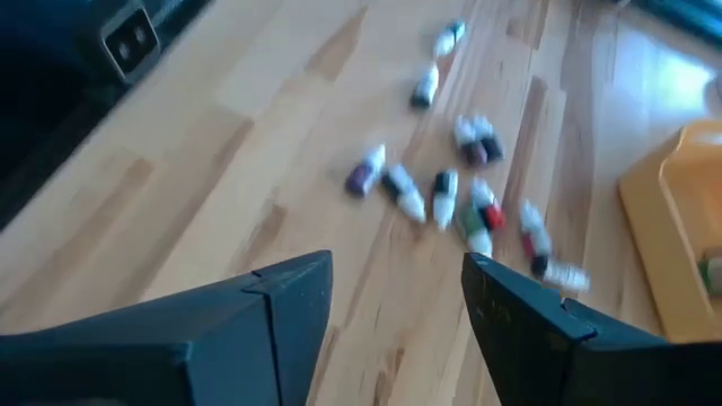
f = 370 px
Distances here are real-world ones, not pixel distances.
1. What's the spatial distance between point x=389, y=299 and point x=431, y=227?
70 millimetres
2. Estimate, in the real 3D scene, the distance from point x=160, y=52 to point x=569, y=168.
385 millimetres
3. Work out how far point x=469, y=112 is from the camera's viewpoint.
355 millimetres
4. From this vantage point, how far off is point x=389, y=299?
272 millimetres
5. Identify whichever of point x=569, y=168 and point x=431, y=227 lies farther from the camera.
point x=569, y=168
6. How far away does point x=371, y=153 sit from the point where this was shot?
297 millimetres
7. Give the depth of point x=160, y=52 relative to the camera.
294 millimetres
